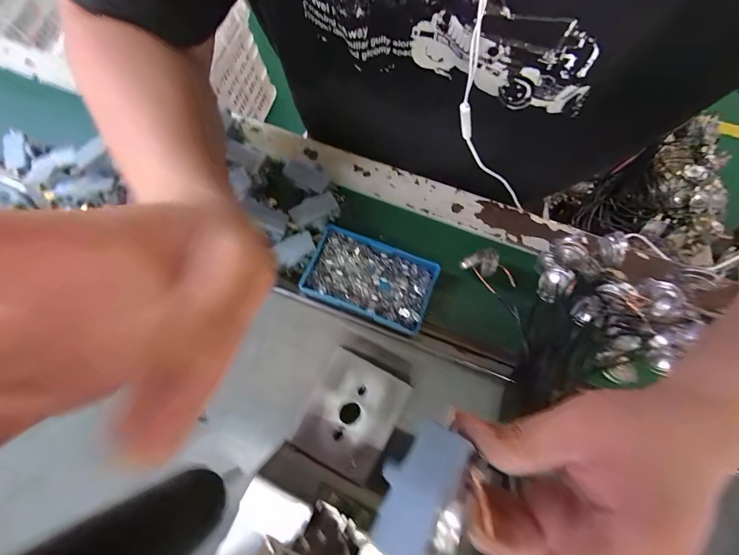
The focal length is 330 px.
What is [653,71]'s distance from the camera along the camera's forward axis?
8.73 inches

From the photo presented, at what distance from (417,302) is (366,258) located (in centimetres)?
6.6

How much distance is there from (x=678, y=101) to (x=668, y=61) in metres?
0.026

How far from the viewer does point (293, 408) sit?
285mm

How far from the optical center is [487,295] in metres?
0.317

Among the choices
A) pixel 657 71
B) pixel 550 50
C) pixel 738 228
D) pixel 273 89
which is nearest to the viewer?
pixel 550 50

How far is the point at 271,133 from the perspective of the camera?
0.367 m

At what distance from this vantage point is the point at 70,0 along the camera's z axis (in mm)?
210

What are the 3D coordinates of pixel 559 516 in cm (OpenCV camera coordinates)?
(8.0, 10.1, 14.1)

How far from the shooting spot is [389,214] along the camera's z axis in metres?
0.360

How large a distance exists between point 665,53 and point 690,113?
41 millimetres

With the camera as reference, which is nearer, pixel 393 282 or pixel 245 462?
pixel 245 462

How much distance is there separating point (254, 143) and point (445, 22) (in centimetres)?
22.3

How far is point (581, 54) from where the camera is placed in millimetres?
195

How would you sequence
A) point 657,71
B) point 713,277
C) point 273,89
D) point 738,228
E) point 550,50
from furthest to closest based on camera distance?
1. point 273,89
2. point 738,228
3. point 713,277
4. point 657,71
5. point 550,50

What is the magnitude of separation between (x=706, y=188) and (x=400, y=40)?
0.672 metres

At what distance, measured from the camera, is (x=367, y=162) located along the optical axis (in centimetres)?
35.4

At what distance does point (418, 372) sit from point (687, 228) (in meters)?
0.652

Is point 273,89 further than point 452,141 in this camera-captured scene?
Yes

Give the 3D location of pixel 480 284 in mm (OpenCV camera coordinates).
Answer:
(108, 7, 324)

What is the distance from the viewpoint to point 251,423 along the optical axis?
0.279m

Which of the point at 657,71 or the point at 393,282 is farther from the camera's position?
the point at 393,282

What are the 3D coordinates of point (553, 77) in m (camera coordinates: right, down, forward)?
(0.118, -0.128, 0.214)
